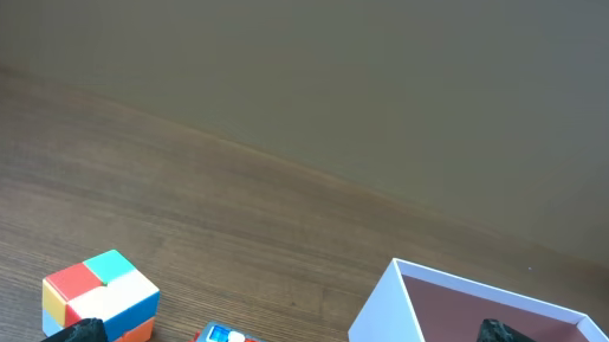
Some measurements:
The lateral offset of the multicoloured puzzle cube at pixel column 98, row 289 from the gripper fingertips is 0.118 metres left.
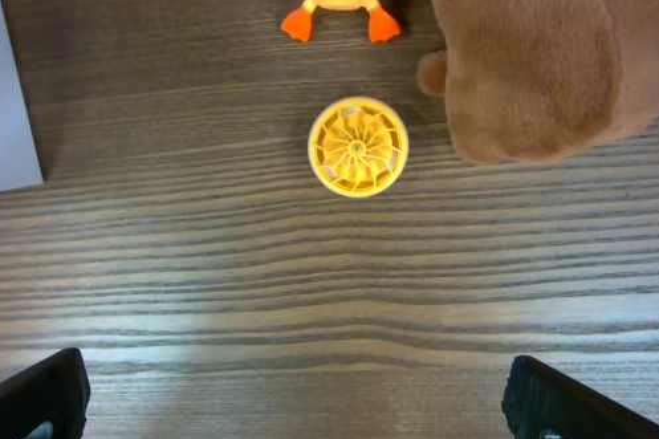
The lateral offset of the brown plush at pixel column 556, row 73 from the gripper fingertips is 0.092 metres right.
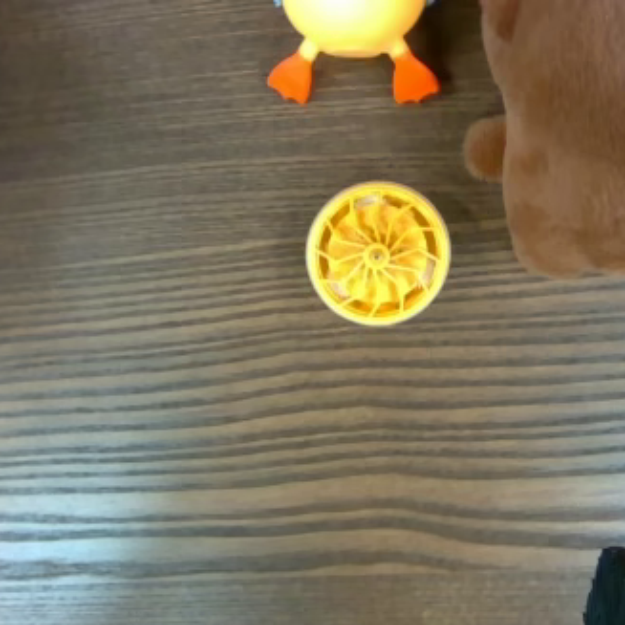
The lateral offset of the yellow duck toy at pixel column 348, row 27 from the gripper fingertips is 0.015 metres right.
